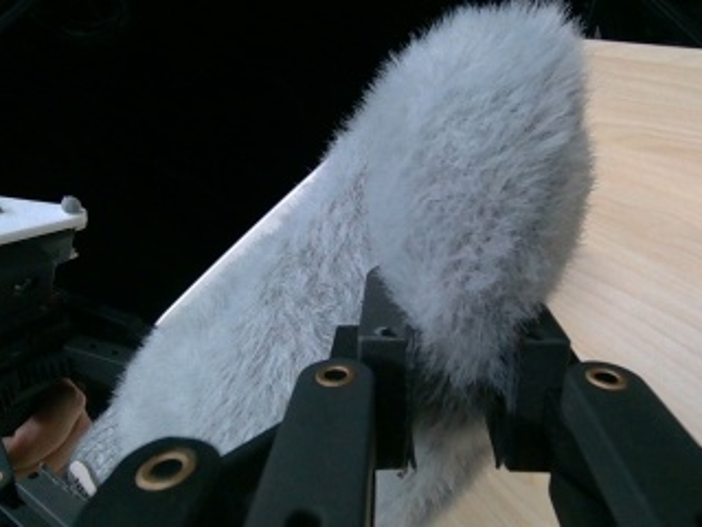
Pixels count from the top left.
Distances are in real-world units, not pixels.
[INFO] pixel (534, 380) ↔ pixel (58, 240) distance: 20.6 cm.
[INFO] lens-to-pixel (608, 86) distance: 43.2 cm.
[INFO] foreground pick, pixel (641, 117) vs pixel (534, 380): Pixel (534, 380).
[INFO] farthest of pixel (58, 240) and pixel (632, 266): Pixel (632, 266).
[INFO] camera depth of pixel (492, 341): 8.1 cm.
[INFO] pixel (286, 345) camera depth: 10.8 cm.
